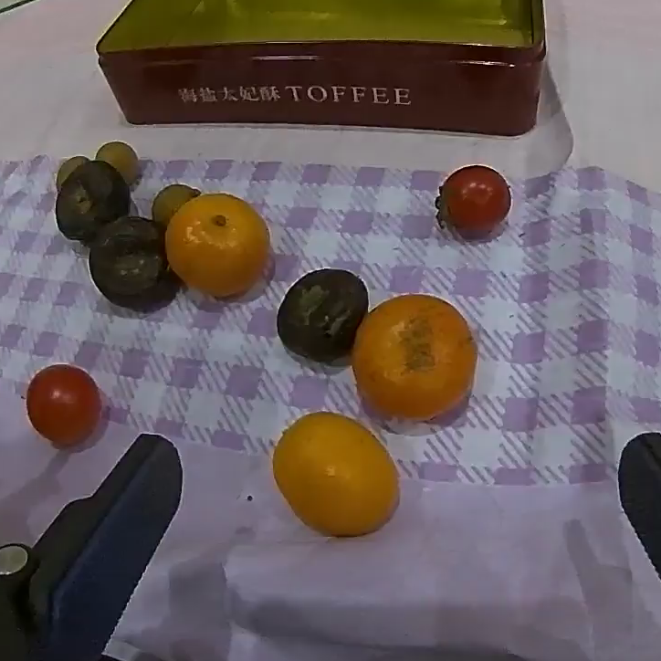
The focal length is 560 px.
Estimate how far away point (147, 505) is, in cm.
9.0
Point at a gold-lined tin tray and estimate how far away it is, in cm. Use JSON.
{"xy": [351, 16], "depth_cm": 33.2}
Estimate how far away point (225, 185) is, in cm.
26.0
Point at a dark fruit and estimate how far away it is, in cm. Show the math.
Position in the image: (320, 313)
Edge pixels: (302, 356), (341, 269)
Apparent size = sqrt((341 - 302)**2 + (356 - 269)**2) = 95 px
Actual size ~ 3.5 cm
Depth = focal length * actual size / apparent size = 560 * 3.5 / 95 = 20.6 cm
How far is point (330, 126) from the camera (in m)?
0.277
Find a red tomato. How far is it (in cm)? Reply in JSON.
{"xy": [62, 400], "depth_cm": 18.1}
